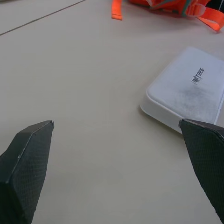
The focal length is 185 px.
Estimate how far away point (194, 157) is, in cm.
8.6
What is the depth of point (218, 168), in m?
0.069
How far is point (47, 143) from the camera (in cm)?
9.0
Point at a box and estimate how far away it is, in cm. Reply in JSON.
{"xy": [189, 87], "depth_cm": 22.9}
